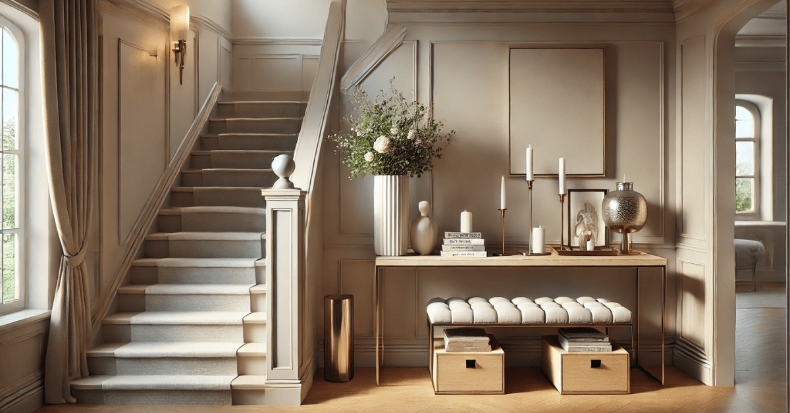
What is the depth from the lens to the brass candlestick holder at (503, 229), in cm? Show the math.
Edge pixels: (500, 208), (503, 256)
Actual span across the line of sight ≈ 31.0 cm
Span in pixels = √((503 − 500)² + (256 − 208)²) = 48 px
Focal length ≈ 500 px
Depth = focal length × actual span ÷ span in pixels = 500 × 31.0 ÷ 48 = 322.9 cm
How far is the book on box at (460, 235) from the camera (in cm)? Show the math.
Edge pixels: (444, 234), (481, 235)
Actual span across the line of sight ≈ 24.1 cm
Span in pixels = √((481 − 444)² + (235 − 234)²) = 37 px
Depth = focal length × actual span ÷ span in pixels = 500 × 24.1 ÷ 37 = 325.7 cm
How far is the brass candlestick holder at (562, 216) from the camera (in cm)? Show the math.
Edge pixels: (562, 194), (562, 250)
Actual span across the line of sight ≈ 37.0 cm
Span in pixels = 250 − 194 = 56 px
Depth = focal length × actual span ÷ span in pixels = 500 × 37.0 ÷ 56 = 330.4 cm
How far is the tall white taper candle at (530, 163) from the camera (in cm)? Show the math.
Edge pixels: (529, 145), (529, 181)
Actual span across the line of sight ≈ 24.1 cm
Span in pixels = 181 − 145 = 36 px
Depth = focal length × actual span ÷ span in pixels = 500 × 24.1 ÷ 36 = 334.7 cm
